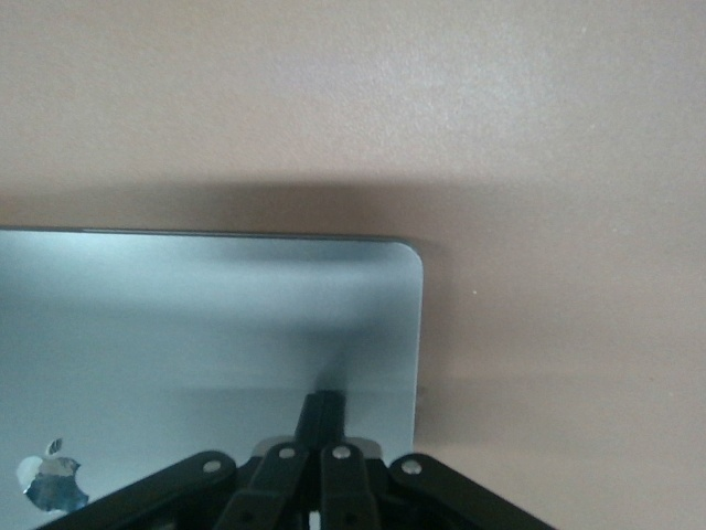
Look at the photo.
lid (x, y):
(x=199, y=320)
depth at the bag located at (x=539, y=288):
bag not found
